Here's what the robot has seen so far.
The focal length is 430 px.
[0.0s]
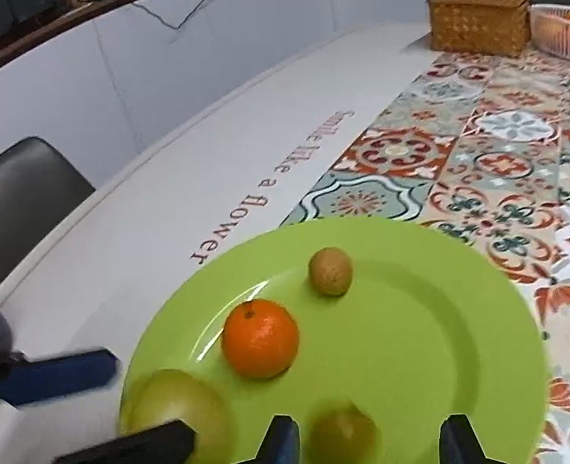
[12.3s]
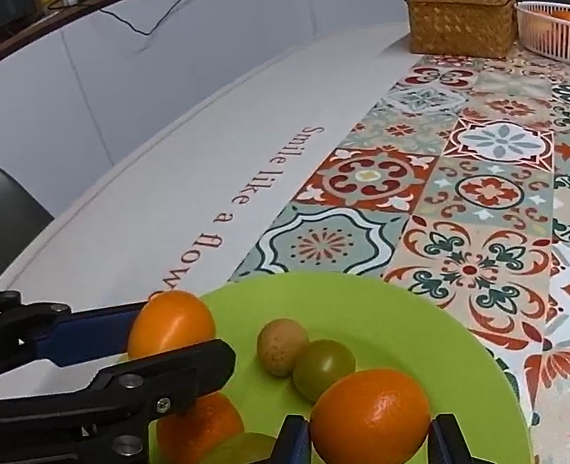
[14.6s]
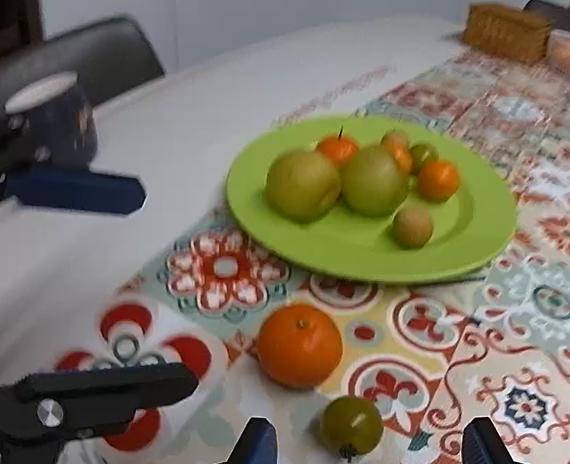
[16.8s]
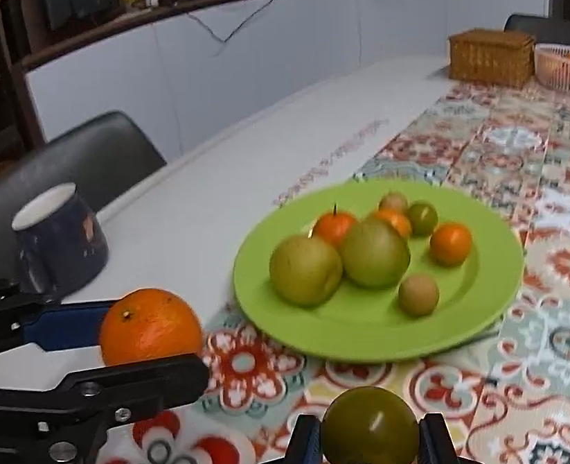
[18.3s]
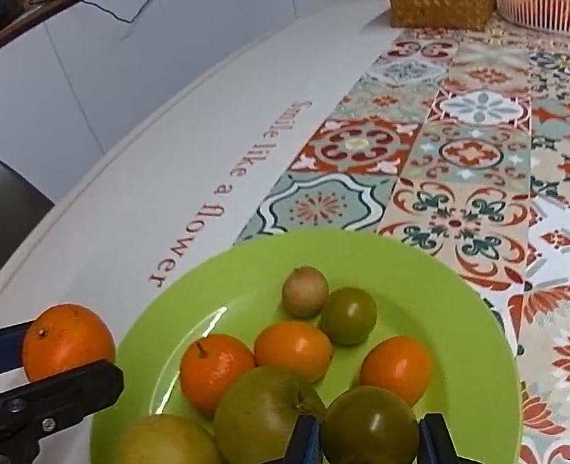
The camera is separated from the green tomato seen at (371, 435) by 100mm.
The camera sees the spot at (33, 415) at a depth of 110mm.
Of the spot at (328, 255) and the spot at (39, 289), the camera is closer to the spot at (328, 255).
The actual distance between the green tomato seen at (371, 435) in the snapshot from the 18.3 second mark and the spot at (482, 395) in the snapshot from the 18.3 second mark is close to 92mm.
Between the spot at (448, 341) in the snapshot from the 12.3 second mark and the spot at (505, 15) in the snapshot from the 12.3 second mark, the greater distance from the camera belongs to the spot at (505, 15) in the snapshot from the 12.3 second mark.
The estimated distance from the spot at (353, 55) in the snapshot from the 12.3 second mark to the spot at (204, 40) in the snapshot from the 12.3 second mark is 756mm.
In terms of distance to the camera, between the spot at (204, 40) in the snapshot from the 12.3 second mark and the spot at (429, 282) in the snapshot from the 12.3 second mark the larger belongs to the spot at (204, 40) in the snapshot from the 12.3 second mark.
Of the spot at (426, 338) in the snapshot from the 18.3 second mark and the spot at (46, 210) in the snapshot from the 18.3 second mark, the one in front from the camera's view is the spot at (426, 338) in the snapshot from the 18.3 second mark.
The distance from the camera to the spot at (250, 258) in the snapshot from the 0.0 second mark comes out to 279mm.
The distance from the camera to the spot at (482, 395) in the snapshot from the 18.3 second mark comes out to 162mm.
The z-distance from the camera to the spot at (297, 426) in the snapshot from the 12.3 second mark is 106mm.
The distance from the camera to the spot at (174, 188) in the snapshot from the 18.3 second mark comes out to 406mm.
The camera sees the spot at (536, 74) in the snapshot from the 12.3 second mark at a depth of 509mm.
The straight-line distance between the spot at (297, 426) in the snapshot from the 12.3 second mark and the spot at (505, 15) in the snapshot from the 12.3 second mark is 671mm.
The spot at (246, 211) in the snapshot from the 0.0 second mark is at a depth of 366mm.
